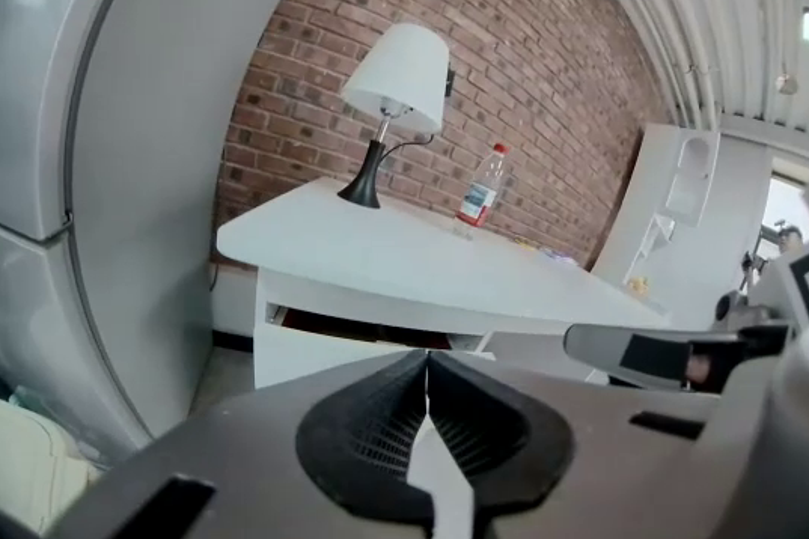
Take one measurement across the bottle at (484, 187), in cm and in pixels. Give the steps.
True span: about 19.7 cm
Edges: (468, 223), (505, 145)
Apparent span = sqrt((505 - 468)^2 + (223 - 145)^2) = 86 px
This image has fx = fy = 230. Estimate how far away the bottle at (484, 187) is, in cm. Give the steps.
Depth = focal length * true span / apparent span = 230 * 19.7 / 86 = 52.7 cm
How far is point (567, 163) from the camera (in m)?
1.069
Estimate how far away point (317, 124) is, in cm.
62.4
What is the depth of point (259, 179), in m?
0.614
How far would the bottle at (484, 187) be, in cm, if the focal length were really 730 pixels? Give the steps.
Depth = focal length * true span / apparent span = 730 * 19.7 / 86 = 167.2 cm
